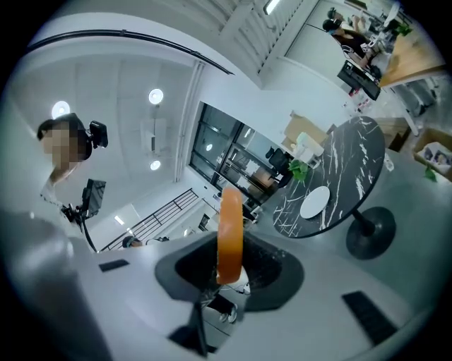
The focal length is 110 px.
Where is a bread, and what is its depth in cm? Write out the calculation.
Pixel: (230, 228)
Edges: (217, 235), (243, 236)
Size in the image = √((243 − 217)² + (236 − 235)²) = 26 px
Physical size ≈ 2.2 cm
Distance = focal length × physical size ÷ size in the image = 110 × 2.2 ÷ 26 = 9.3 cm
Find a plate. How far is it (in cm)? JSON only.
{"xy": [315, 202], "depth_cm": 35.5}
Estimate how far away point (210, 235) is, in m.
0.09
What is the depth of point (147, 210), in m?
4.48
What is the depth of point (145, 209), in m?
4.45
